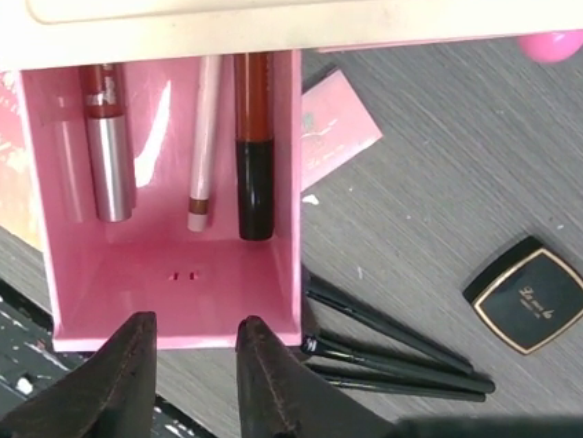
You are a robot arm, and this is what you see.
The black compact is roughly 6.5 centimeters across.
Going straight from the black compact at <530, 295> to the pink knob at <549, 47> covers 27.5 centimeters.
Depth comparison of the black compact and the pink knob: the farther is the black compact.
